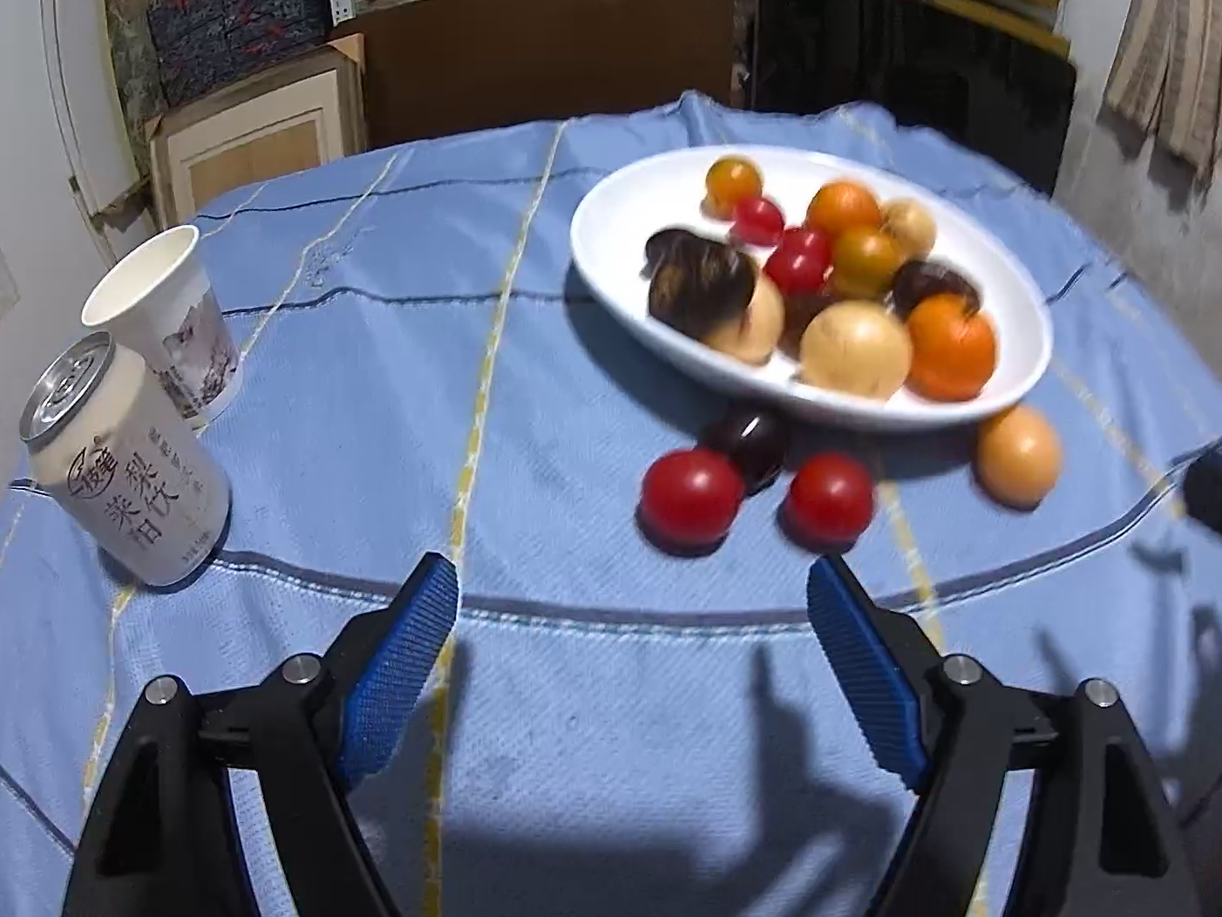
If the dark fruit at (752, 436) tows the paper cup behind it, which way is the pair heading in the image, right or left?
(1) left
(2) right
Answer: 2
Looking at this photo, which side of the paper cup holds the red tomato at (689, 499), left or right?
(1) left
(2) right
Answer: 2
